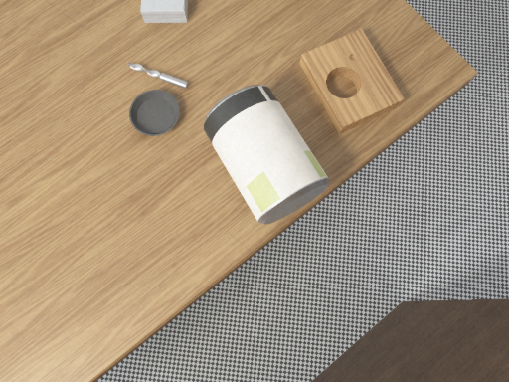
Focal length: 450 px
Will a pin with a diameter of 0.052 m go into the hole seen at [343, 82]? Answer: No.
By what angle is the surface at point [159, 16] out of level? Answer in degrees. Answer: 89
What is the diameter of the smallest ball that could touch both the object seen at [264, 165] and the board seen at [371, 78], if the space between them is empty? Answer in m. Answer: 0.050
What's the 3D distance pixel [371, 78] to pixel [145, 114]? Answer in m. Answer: 0.234
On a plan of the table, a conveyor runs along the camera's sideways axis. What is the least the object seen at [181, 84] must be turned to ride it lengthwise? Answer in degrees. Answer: 22
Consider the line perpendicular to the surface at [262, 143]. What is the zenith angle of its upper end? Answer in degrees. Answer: 6
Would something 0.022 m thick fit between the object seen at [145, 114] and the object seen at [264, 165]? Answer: Yes.
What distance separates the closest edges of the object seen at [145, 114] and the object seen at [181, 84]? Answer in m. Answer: 0.014
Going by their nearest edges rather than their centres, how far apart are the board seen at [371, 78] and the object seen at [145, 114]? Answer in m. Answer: 0.136
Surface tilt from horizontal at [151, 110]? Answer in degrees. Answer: 0
